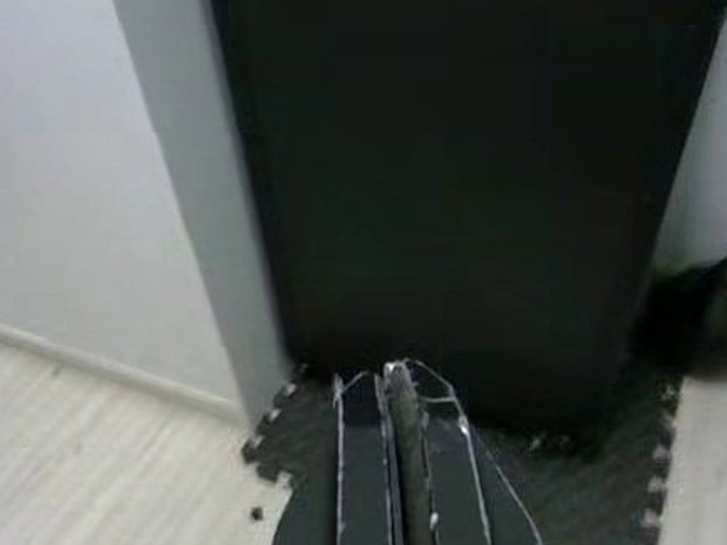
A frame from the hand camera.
Operator: farther from camera: point (193,282) or point (392,527)? Reply in plain English.
Robot: In terms of distance to the camera, between point (193,282) and point (392,527) the larger belongs to point (193,282).
Operator: Tell me the distance between the camera and point (230,446). (Unit: cm) Reply in plain English.
Robot: From the viewpoint of this photo, point (230,446) is 102.2 cm away.
Operator: Estimate the camera's range to point (372,252). (Unit: cm) Reply in plain English.
Robot: The z-distance from the camera to point (372,252) is 83.8 cm.
Operator: Are the camera and point (101,451) less than 42 cm apart?
Robot: no
Operator: Please tell me the depth of point (201,205) as seen from the camera. (Unit: cm) Reply in plain English.
Robot: Judging by eye, point (201,205) is 80.5 cm from the camera.
Operator: From the camera, how far is point (245,299) in cm? Reply in plain English.
Robot: The distance between the camera and point (245,299) comes out to 91.8 cm.
Operator: How far is it from point (392,527) over to point (201,205) in cm? Reply in plain English.
Robot: The 3D distance between point (392,527) and point (201,205) comes to 76.5 cm.
